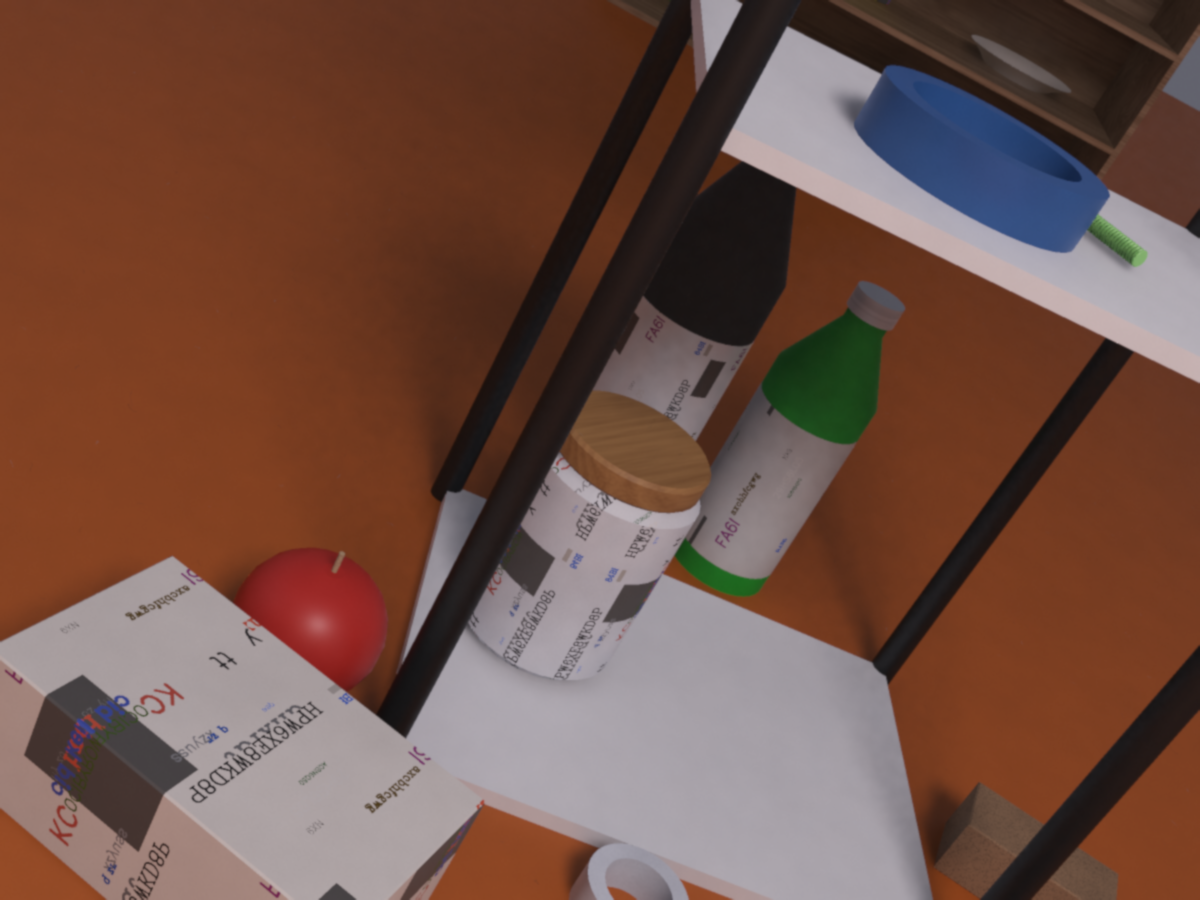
The bottle at (789,446) is approximately 2.5 inches in width.
The longest side of the bottle at (789,446) is approximately 8.1 inches.
Looking at the roll of tape at (976,164) and the bottle at (789,446), what sits nearer the lens is the roll of tape.
